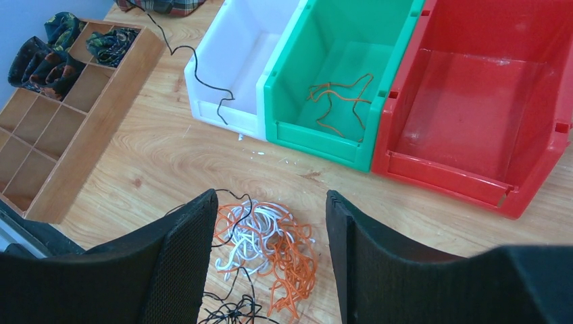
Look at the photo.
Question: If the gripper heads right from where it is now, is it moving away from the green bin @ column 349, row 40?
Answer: No.

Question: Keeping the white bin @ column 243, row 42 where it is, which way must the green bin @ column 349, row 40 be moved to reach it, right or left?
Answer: Left.

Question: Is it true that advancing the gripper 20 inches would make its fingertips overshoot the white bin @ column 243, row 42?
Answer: Yes.

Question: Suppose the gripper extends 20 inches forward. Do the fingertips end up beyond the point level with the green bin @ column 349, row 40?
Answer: Yes.

